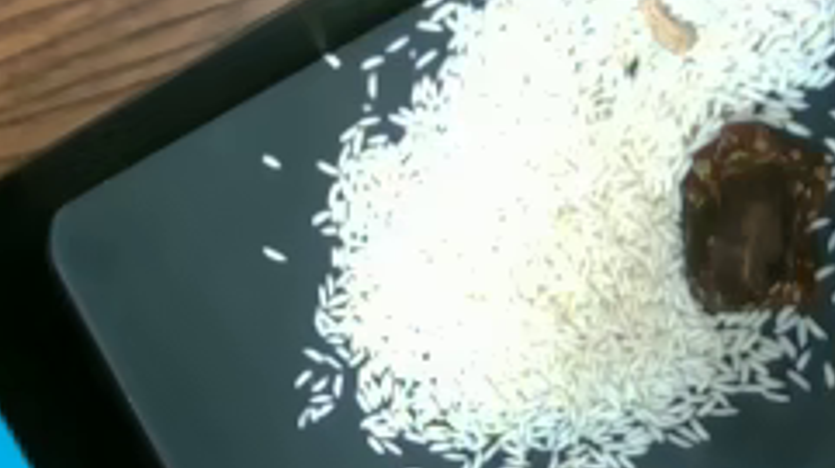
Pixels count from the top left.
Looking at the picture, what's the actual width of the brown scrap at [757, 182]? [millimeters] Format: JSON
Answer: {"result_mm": 29}
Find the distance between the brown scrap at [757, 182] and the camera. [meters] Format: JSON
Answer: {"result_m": 0.244}
